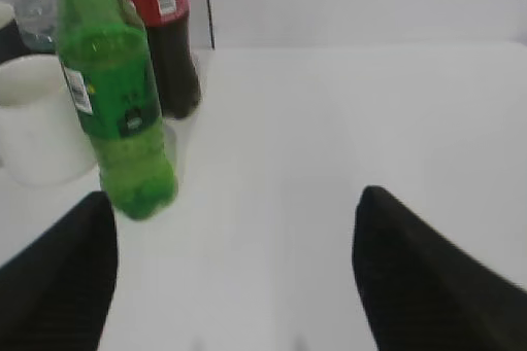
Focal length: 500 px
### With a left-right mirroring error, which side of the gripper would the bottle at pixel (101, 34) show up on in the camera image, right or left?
right

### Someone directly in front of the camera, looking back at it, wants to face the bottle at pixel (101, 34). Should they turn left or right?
right

